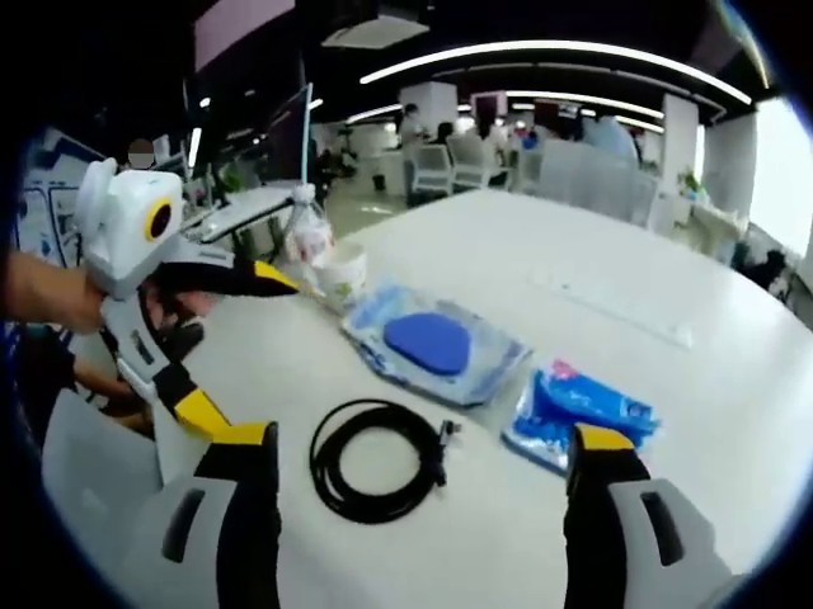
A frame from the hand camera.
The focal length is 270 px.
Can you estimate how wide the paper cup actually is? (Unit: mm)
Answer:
75 millimeters
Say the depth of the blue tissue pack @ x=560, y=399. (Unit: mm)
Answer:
197 millimeters
